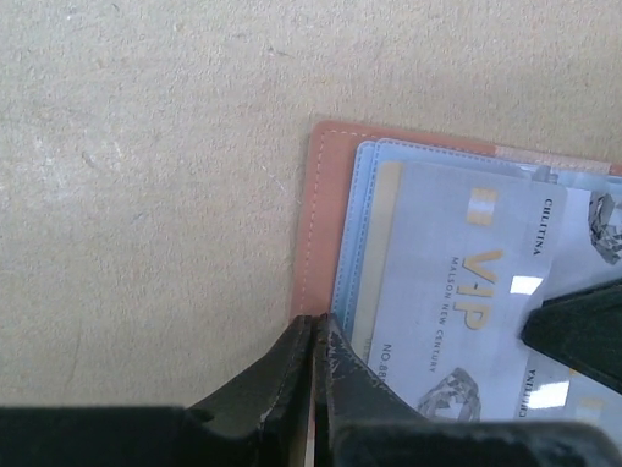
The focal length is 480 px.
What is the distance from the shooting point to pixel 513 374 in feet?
0.505

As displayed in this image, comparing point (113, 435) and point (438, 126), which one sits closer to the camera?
point (113, 435)

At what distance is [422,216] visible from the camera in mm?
146

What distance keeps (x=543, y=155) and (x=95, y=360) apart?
0.516 ft

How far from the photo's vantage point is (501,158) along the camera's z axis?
5.88 inches

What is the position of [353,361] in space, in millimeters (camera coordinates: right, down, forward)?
(9, 27, 101)

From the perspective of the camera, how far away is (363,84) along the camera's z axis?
0.474 feet

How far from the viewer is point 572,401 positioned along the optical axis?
157 mm

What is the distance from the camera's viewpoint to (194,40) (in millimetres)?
138

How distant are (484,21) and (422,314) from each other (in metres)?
0.094

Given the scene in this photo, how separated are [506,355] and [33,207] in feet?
0.500

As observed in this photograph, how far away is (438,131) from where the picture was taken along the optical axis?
0.488ft

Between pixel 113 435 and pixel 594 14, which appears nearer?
pixel 113 435

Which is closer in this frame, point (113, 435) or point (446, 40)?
point (113, 435)

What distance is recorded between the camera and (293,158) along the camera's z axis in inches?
5.74

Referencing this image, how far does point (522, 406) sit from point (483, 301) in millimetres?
42

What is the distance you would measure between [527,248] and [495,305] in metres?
0.021

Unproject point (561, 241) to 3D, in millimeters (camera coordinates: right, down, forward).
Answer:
(81, 3, 148)

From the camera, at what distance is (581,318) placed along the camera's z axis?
5.47 inches

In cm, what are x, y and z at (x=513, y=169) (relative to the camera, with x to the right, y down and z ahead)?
(6.4, -2.0, 14.7)

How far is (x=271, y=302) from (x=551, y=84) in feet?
0.377
